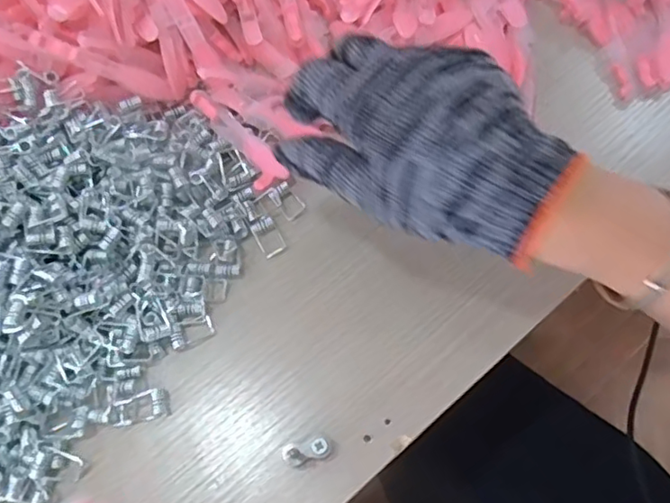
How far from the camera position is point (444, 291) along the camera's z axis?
1.063ft

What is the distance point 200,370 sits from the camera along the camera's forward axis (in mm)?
320

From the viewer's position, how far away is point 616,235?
0.798 feet

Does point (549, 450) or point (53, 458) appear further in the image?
point (549, 450)

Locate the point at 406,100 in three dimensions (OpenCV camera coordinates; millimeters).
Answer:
(30, -63, 244)

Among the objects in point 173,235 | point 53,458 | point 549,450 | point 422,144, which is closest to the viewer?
point 422,144

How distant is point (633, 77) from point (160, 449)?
354mm

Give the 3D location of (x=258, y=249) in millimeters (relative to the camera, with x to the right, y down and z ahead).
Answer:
(-43, -1, 342)

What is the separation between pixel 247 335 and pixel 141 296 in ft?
0.195

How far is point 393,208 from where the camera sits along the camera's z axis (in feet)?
0.851

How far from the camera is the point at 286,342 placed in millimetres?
324

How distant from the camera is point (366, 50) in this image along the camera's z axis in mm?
263

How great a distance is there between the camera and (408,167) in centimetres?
24.7

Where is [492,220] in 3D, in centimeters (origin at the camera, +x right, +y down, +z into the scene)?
(6.6, -1.3, 24.3)

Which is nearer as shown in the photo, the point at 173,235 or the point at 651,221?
the point at 651,221

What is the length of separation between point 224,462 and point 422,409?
104 mm

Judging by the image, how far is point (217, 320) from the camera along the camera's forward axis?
0.328 m

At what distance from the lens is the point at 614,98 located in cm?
36.4

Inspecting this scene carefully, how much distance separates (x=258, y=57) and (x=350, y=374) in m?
0.210

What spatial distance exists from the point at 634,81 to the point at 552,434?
0.299 metres

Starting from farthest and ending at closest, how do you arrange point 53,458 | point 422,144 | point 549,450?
point 549,450 > point 53,458 > point 422,144

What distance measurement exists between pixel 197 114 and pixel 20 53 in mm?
100

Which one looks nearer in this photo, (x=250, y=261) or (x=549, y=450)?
(x=250, y=261)
